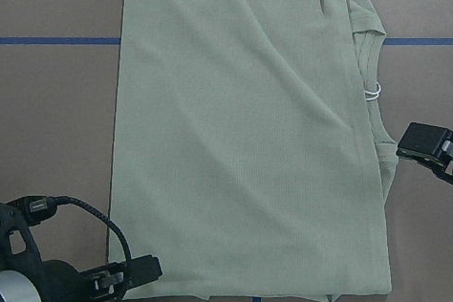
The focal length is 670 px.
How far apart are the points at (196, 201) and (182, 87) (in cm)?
15.0
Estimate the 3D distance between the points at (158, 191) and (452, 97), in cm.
39.7
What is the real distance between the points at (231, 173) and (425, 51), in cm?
30.9
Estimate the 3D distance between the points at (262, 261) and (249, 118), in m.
0.183
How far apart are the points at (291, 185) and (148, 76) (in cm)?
23.2
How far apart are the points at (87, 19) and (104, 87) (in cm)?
10.2
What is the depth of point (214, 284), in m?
0.767
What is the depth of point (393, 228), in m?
0.809
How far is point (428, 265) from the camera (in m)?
0.795
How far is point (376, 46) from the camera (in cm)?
89.1
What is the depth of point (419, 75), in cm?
88.6
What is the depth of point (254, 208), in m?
0.802
